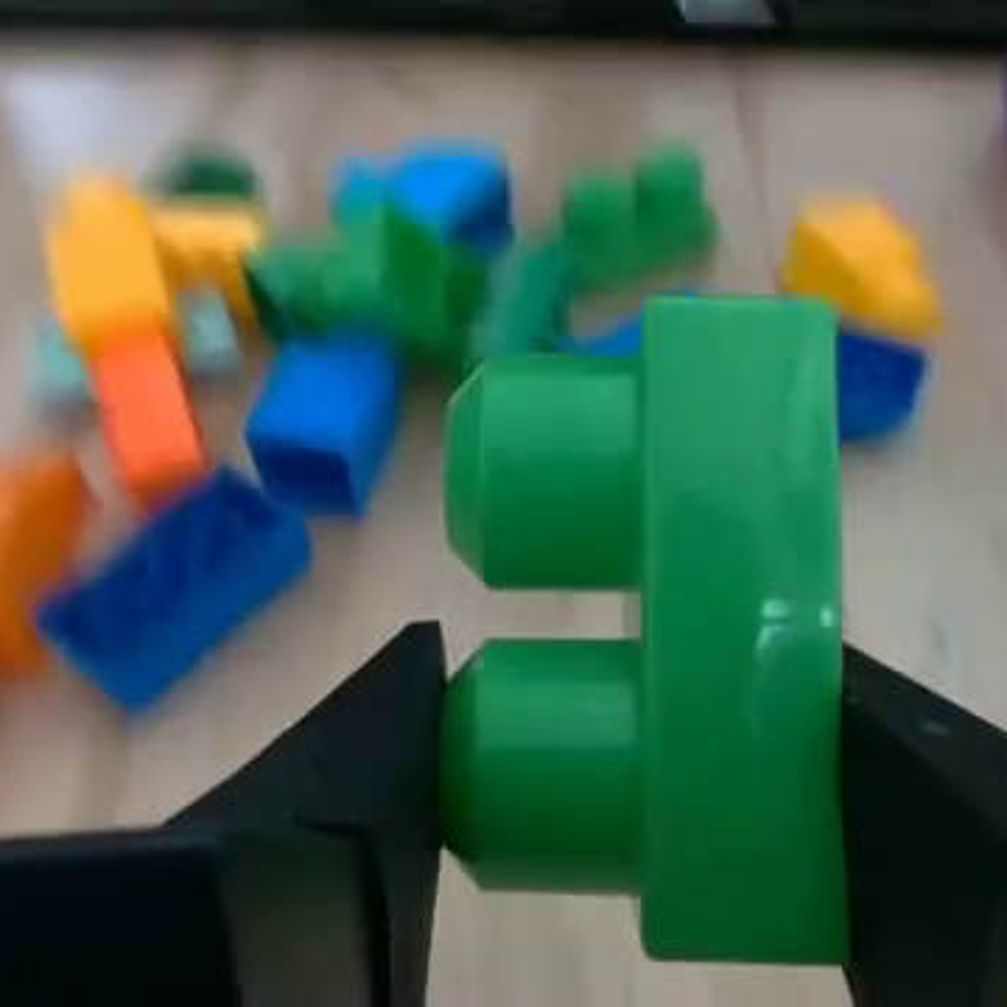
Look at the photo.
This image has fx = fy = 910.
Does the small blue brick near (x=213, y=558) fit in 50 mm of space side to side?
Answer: Yes
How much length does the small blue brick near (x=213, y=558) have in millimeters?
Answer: That's around 61 mm.
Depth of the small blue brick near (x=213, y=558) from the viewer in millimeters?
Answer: That's 231 mm.
